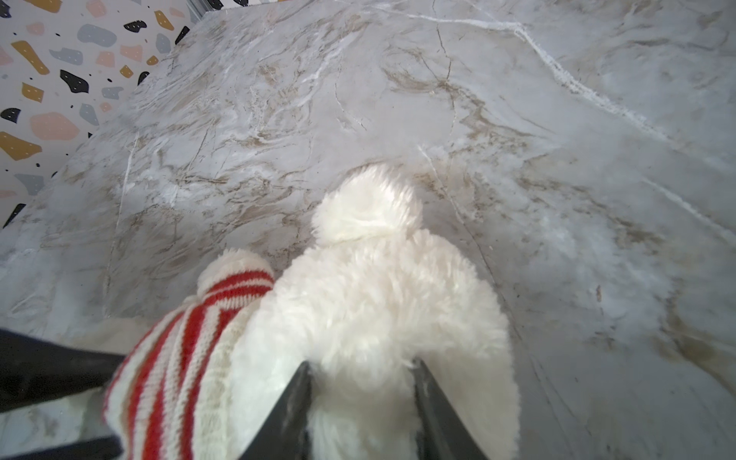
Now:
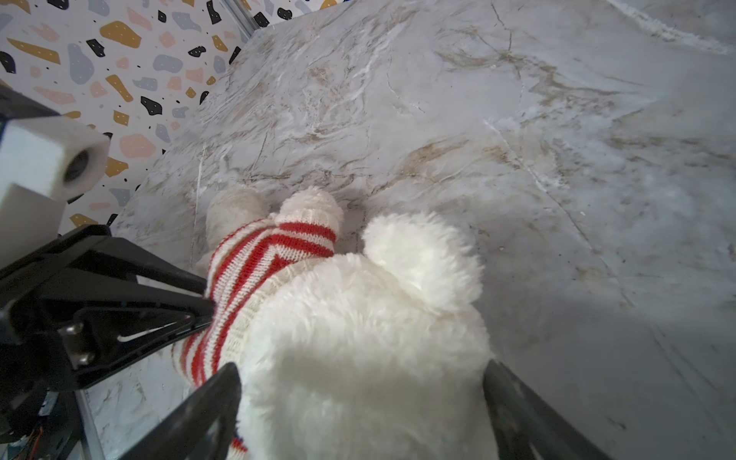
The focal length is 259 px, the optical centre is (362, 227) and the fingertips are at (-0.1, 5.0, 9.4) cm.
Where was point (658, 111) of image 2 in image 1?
[559, 157]
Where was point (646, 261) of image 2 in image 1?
[535, 297]
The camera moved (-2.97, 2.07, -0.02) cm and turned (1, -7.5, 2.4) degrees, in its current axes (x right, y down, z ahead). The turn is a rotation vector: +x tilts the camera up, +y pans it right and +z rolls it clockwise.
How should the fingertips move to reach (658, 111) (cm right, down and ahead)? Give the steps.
In image 1: (559, 157)
Lens distortion: small
Corrected for the turn = (559, 157) rotated by (-1, 7.5, -2.4) degrees = (614, 144)
Shift in x = 614 - 658 = -44 px
Pixels from centre = 614 - 362 = 252 px
Depth = (focal length * move right - pixels from centre * move ahead) / shift = (259 * (-2.97) - 252 * (-0.02)) / (-44) = (-769.23 - (-5.04)) / (-44) = -764.19 / (-44) = 17.4 cm
Right of the camera ~ 20.0 cm
Down from the camera ~ -7.3 cm
Offset = (right, down, depth) - fingertips = (20.0, -7.3, 17.4) - (-0.1, 5.0, 9.4) = (20.1, -12.3, 8.0) cm
Would the fingertips close on that exact spot? no
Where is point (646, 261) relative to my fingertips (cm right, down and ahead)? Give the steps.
In image 1: (535, 297)
Lens distortion: small
Corrected for the turn = (535, 297) rotated by (-1, 7.5, -2.4) degrees = (593, 301)
Shift in x = 593 - 646 = -53 px
Pixels from centre = 593 - 362 = 231 px
Depth = (focal length * move right - pixels from centre * move ahead) / shift = (259 * (-2.97) - 231 * (-0.02)) / (-53) = (-769.23 - (-4.62)) / (-53) = -764.61 / (-53) = 14.4 cm
Right of the camera = (x - centre x) * depth / focal length = (646 - 362) * 14.4 / 259 = 15.8 cm
Down from the camera = (y - centre y) * depth / focal length = (261 - 227) * 14.4 / 259 = 1.9 cm
Offset = (right, down, depth) - fingertips = (15.8, 1.9, 14.4) - (-0.1, 5.0, 9.4) = (15.9, -3.1, 5.0) cm
Would the fingertips close on that exact spot? no
